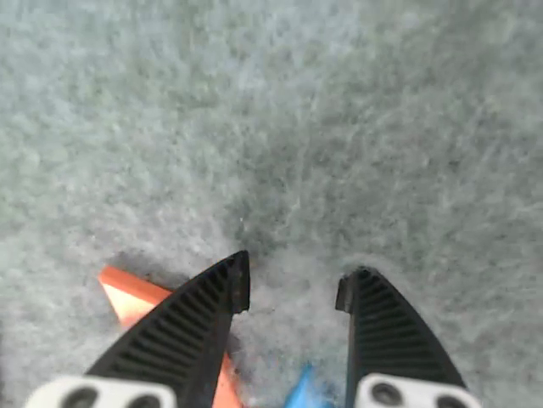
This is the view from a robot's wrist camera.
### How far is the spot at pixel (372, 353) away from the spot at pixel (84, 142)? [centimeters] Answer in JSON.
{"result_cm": 10.1}

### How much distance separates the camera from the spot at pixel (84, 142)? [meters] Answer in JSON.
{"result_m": 0.117}

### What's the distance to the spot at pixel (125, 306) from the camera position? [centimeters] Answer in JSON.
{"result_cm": 12.6}

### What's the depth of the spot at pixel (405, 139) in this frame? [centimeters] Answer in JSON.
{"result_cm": 11.6}

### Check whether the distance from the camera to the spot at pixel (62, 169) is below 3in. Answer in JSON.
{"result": false}

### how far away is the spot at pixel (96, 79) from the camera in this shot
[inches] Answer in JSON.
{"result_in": 4.4}

